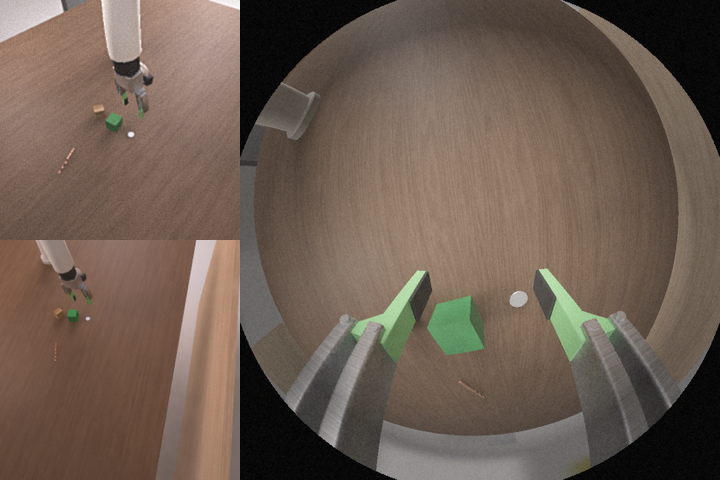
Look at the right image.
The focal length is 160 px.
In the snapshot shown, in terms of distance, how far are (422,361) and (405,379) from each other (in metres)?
0.09

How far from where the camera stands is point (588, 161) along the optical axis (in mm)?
116

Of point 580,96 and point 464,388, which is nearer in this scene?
point 580,96

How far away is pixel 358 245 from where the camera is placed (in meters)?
0.13

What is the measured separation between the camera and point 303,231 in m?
0.12

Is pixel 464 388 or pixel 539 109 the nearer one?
pixel 539 109

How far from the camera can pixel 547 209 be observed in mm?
125

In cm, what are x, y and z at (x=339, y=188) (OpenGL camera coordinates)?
(-15.3, 5.6, -11.6)

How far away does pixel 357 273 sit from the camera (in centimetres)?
13.4

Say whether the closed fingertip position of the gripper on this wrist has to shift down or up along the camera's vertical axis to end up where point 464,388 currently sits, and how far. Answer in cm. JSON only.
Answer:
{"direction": "down", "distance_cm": 22.0}

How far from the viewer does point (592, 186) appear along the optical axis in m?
0.12

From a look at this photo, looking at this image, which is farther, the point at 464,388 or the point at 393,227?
the point at 464,388

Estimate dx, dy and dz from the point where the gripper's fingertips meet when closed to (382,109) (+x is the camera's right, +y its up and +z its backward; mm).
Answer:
(-103, 159, -15)

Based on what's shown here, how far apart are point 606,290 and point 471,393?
0.868 ft

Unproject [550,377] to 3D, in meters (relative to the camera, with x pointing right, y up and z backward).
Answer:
(0.118, -0.233, -0.176)

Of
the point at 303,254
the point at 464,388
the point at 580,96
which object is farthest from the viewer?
the point at 464,388

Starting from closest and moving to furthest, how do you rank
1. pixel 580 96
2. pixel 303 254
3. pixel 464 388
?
pixel 580 96 < pixel 303 254 < pixel 464 388

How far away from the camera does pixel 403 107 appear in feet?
0.34

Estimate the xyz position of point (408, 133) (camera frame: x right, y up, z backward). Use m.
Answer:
(-0.064, 0.096, -0.110)

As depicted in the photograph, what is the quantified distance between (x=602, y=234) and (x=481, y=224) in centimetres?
12.7

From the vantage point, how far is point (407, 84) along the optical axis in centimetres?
9.6

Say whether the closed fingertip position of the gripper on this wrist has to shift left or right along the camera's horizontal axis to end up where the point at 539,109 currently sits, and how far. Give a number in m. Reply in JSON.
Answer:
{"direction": "right", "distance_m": 0.055}

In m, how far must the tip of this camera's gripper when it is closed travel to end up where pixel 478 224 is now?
0.05

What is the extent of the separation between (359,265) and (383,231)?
0.05 metres

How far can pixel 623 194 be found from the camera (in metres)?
0.12

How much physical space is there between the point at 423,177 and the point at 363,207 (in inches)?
2.75

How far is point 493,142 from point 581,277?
0.510ft
